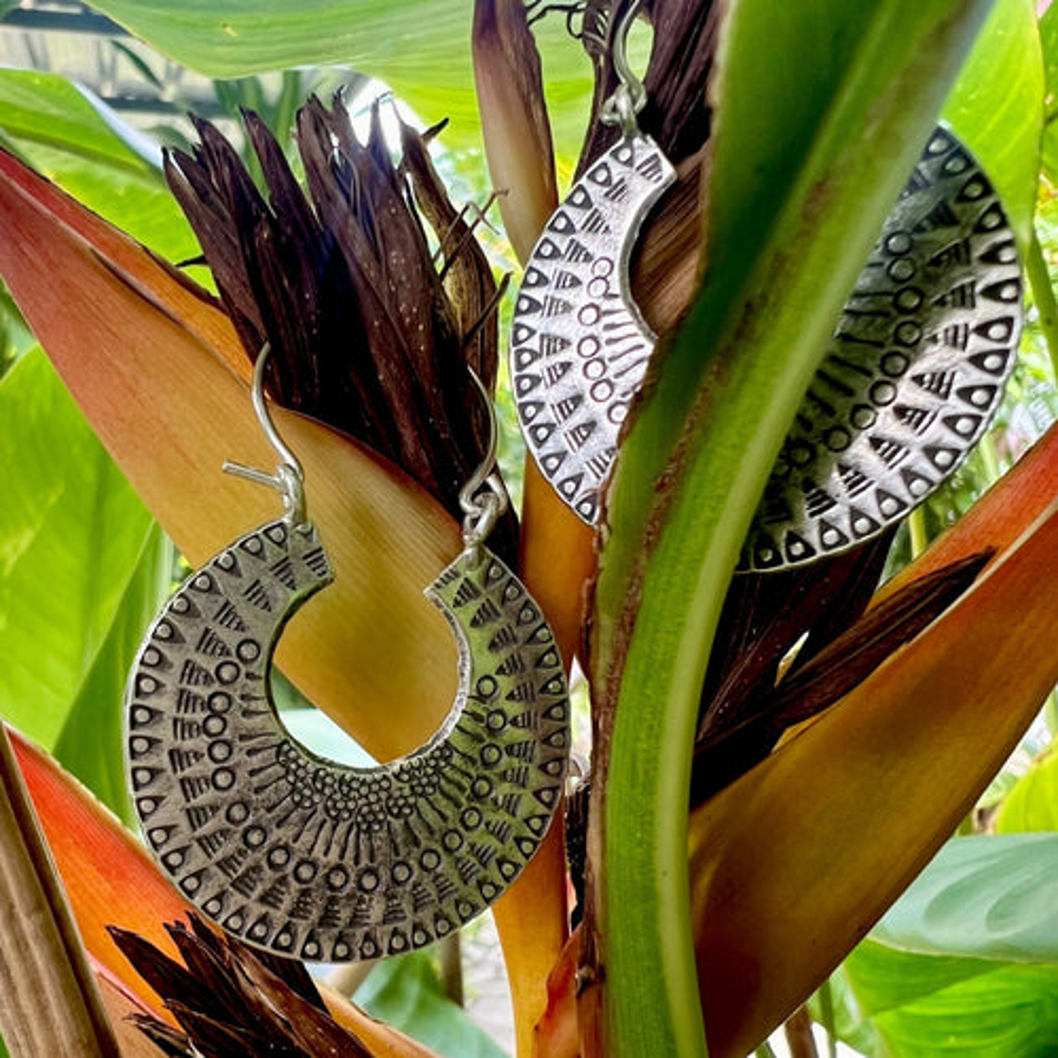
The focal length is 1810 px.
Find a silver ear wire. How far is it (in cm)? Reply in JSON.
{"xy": [479, 481], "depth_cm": 15.9}
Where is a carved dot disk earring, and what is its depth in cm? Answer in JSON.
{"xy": [316, 809], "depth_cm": 14.7}
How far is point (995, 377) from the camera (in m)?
0.14
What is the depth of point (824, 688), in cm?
14.9
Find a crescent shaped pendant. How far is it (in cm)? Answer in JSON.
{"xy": [860, 386], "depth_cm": 14.6}
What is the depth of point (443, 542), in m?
0.16
